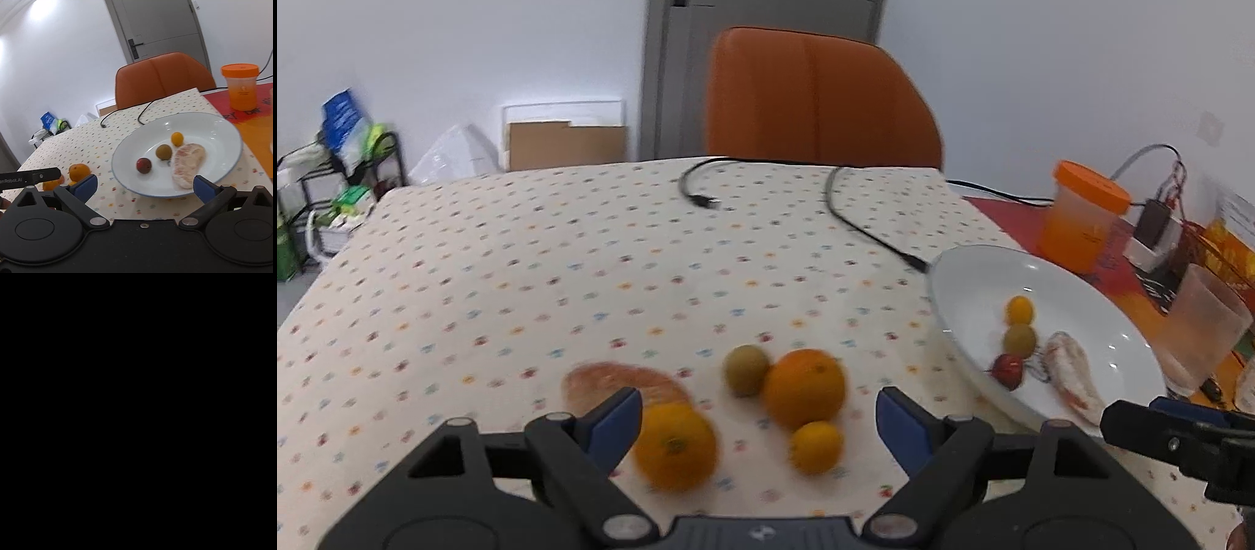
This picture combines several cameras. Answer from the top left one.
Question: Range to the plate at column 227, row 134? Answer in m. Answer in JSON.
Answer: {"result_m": 0.22}

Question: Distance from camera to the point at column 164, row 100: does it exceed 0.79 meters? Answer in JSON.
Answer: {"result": false}

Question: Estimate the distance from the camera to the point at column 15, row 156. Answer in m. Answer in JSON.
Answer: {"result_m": 2.30}

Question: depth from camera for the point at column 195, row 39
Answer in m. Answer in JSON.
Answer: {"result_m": 1.38}

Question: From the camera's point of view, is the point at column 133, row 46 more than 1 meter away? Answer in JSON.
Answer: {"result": true}

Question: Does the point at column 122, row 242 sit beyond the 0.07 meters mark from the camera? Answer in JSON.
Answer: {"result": false}

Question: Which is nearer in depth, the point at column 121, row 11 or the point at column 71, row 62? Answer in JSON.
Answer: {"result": "point at column 121, row 11"}

